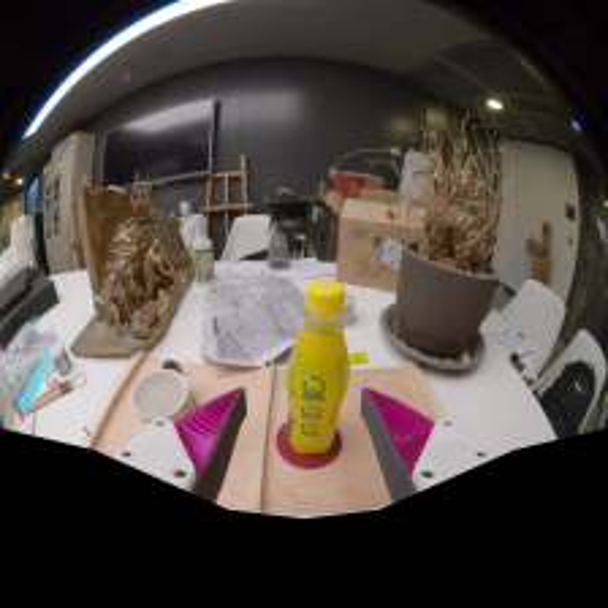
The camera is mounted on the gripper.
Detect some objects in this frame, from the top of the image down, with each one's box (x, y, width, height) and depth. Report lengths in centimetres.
wooden easel: [201, 155, 51, 84], 210.6 cm
cardboard box: [331, 171, 52, 27], 174.6 cm
bronze sculpture: [71, 182, 122, 176], 52.5 cm
cardboard box: [337, 198, 86, 95], 67.8 cm
white chair: [220, 214, 51, 47], 168.5 cm
gray plant pot: [396, 247, 101, 111], 37.9 cm
yellow bottle: [288, 280, 62, 173], 19.3 cm
wooden tray: [87, 358, 353, 158], 22.0 cm
white cup: [130, 369, 63, 49], 27.4 cm
red round coaster: [277, 423, 65, 47], 26.1 cm

